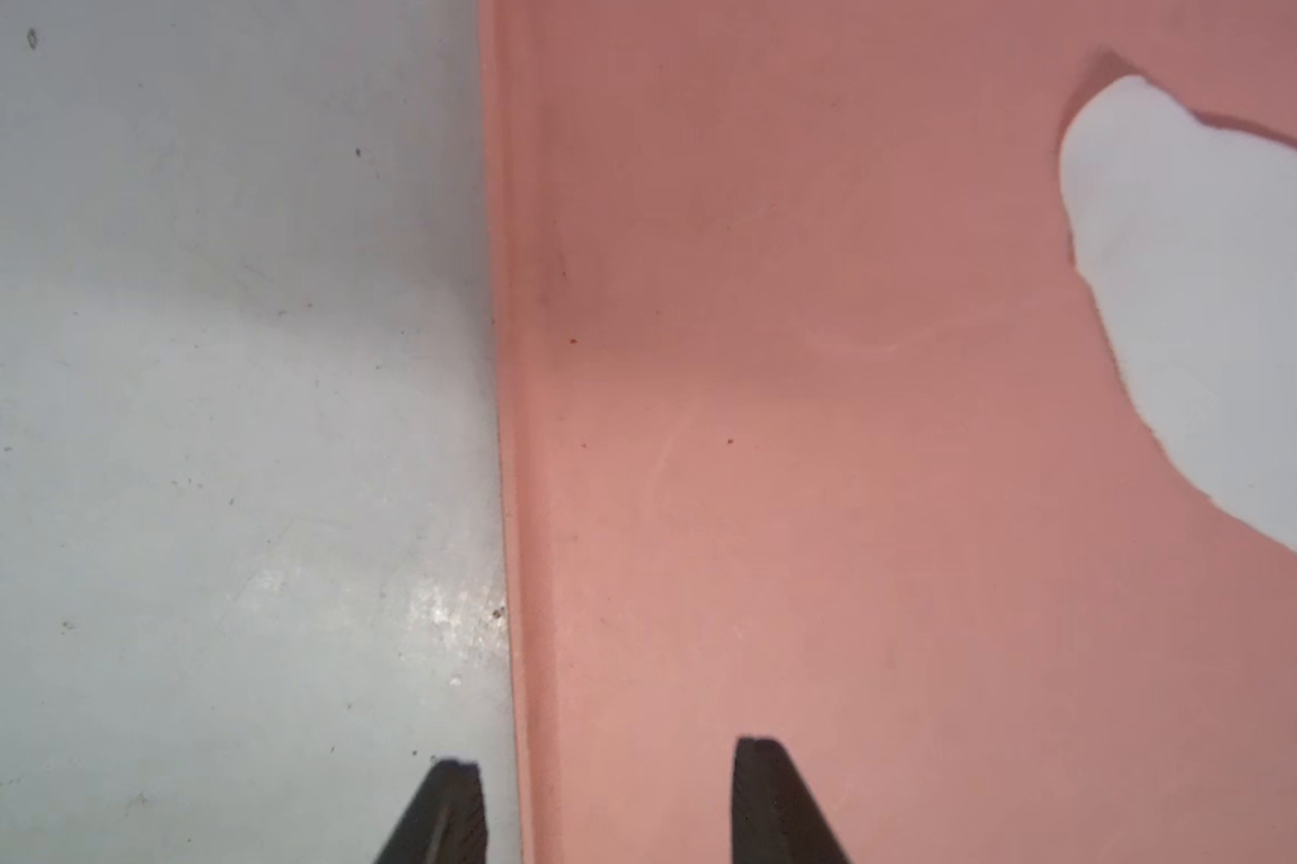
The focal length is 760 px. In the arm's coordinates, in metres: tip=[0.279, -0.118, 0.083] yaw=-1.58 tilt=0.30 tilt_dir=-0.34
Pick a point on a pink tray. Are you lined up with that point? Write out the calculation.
Pink tray: at (1201, 783)
Going straight down, the gripper lands at: (523, 547)
Offset right in the image ~ 0.162 m
Offset up in the image ~ -0.064 m
Image right, in the arm's axes = (cos(yaw), sin(yaw)) = (cos(-1.58), sin(-1.58)) = (-0.009, -1.000)
Image up, in the arm's axes = (-sin(yaw), cos(yaw)) = (1.000, -0.009)
Move = offset right * image right + offset up * image up = 0.162 * (-0.009, -1.000) + (-0.064) * (1.000, -0.009) = (-0.065, -0.161) m
Goal = tip + move = (0.279, -0.118) + (-0.065, -0.161) = (0.214, -0.279) m
Distance to move = sqrt((-0.065)**2 + (-0.161)**2) = 0.174 m
Lined up (within 0.02 m)? 0.174 >= 0.02, so no
